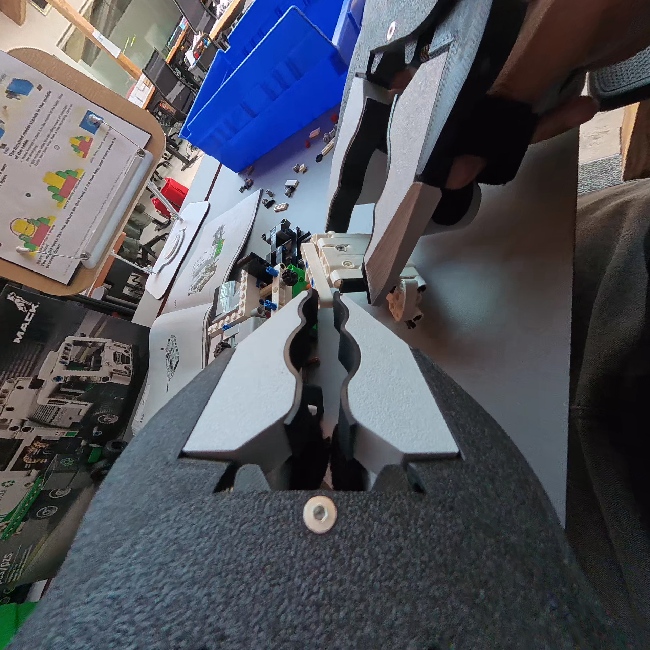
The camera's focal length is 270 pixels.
Operator: In this image, is the clipboard seen at x=70, y=169 over 100cm away from the camera?
Robot: no
Operator: How much further away from here is pixel x=24, y=512 than pixel x=641, y=252?
Robot: 12.8cm
Operator: Pixel x=386, y=120 or pixel x=643, y=329: which one is farther away from the camera?
Robot: pixel x=643, y=329
Operator: Guess how far pixel x=575, y=435 is from the lens.
Robot: 20.9cm
